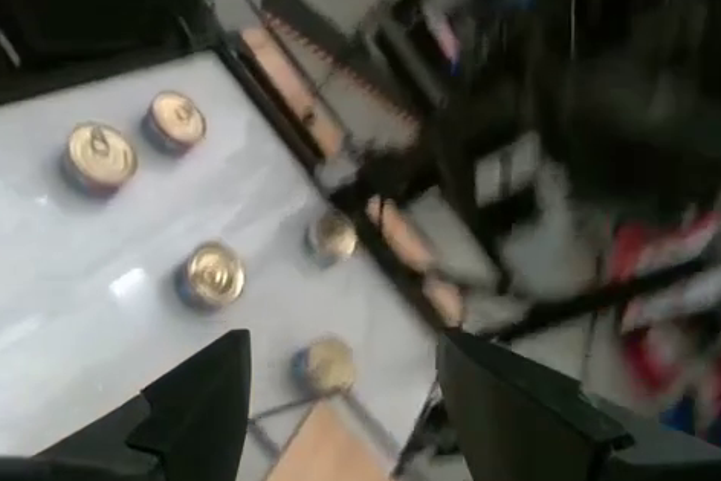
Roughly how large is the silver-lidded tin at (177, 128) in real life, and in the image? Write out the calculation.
True span ≈ 8.3 cm
Edge pixels: (154, 98), (192, 147)
Span in pixels = √((192 − 154)² + (147 − 98)²) = 62 px
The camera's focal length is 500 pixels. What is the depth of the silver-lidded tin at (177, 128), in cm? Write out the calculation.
Depth = focal length × true span ÷ span in pixels = 500 × 8.3 ÷ 62 = 66.9 cm
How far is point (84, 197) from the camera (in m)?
0.610
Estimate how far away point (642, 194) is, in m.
0.205
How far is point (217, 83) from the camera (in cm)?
85.4
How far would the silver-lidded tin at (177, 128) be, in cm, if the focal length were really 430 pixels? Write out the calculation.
Depth = focal length × true span ÷ span in pixels = 430 × 8.3 ÷ 62 = 57.6 cm
